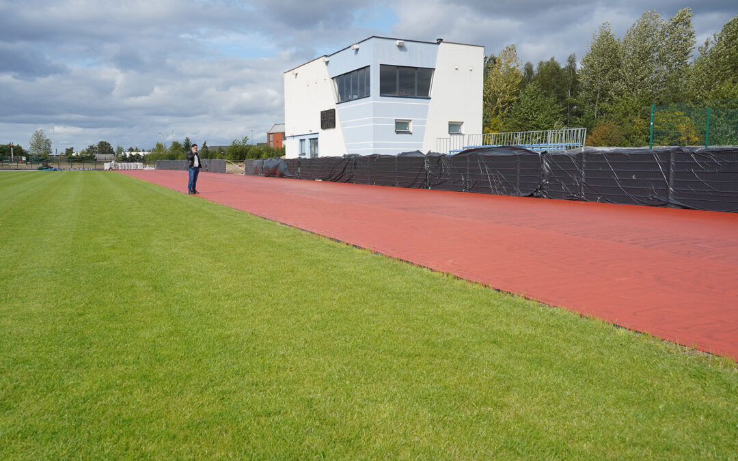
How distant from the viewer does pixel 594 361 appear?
3682 millimetres

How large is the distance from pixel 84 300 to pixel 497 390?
4292 millimetres

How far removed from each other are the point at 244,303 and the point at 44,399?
2.13 m

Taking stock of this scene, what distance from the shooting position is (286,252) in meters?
7.82

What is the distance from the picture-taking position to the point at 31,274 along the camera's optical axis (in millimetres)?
6309

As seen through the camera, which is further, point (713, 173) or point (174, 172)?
point (174, 172)

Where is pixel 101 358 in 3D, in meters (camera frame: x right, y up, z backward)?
(-2.00, -0.96, -3.66)

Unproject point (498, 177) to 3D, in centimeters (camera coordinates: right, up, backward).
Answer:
(525, 216, -1989)

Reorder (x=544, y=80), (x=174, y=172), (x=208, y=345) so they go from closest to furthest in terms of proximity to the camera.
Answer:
(x=208, y=345)
(x=174, y=172)
(x=544, y=80)

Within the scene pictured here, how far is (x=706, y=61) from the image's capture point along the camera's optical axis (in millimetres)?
53875

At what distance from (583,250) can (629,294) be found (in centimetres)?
268

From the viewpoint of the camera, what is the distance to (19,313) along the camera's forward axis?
15.6ft

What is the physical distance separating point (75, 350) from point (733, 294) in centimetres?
668

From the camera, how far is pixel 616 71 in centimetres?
6391

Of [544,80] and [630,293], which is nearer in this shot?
[630,293]

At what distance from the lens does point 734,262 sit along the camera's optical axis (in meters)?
7.30

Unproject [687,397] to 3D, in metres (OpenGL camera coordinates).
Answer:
(2.04, -1.07, -3.14)

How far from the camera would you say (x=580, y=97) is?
68.6 m

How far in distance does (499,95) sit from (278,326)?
211ft

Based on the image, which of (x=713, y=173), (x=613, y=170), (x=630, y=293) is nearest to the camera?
(x=630, y=293)

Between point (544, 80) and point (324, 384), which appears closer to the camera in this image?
point (324, 384)

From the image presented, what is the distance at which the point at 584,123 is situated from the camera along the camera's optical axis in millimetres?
64000

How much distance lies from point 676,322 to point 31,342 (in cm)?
568
